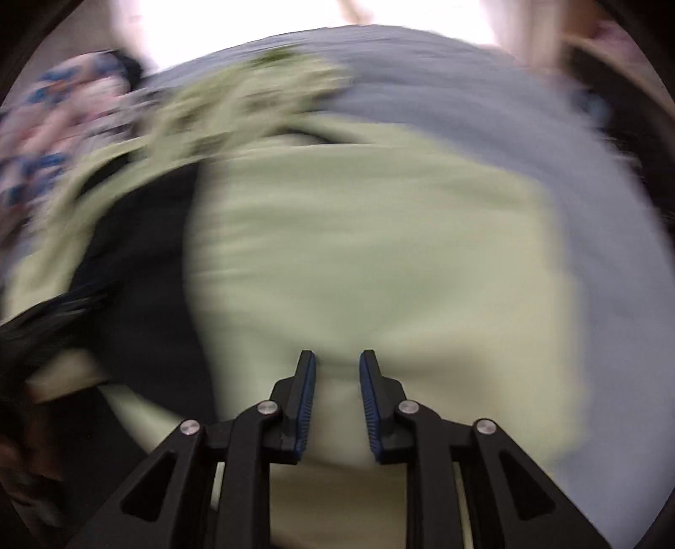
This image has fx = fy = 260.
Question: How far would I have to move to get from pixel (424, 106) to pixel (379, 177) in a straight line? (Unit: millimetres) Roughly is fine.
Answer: 154 millimetres

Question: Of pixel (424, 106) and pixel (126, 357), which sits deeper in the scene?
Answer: pixel (424, 106)

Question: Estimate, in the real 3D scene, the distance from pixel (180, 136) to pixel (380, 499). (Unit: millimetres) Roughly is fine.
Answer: 372 millimetres

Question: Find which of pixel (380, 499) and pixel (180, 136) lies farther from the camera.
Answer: pixel (180, 136)

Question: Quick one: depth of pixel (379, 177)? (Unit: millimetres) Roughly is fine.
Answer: 167 millimetres

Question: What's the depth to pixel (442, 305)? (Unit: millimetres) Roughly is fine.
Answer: 117 millimetres

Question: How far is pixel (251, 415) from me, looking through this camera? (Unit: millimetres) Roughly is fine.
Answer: 72 millimetres

